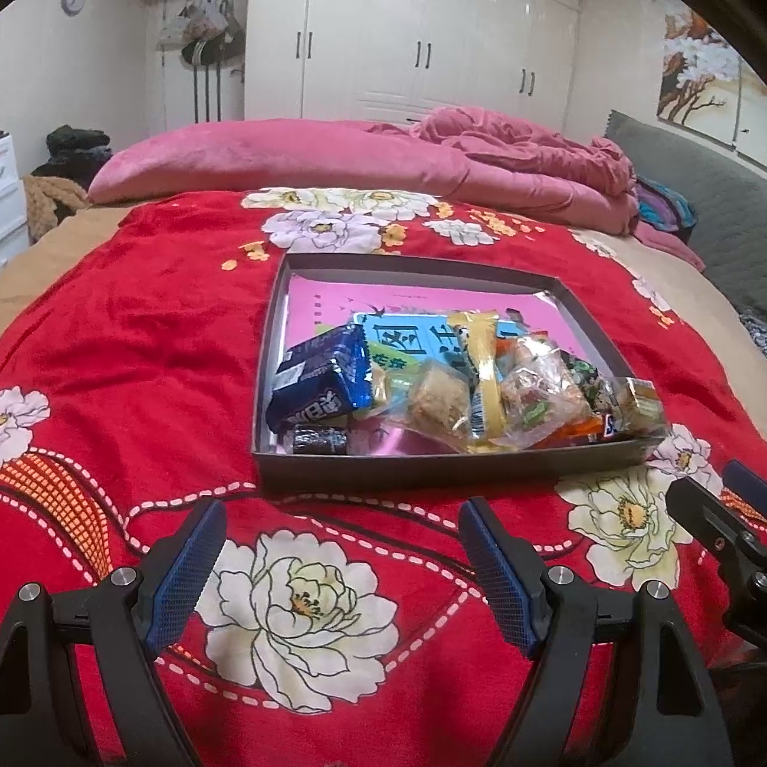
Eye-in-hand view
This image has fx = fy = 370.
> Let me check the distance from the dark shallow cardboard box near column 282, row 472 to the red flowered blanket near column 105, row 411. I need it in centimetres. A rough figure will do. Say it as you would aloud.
Thirteen centimetres
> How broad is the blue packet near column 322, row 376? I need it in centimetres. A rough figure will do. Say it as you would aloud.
Six centimetres
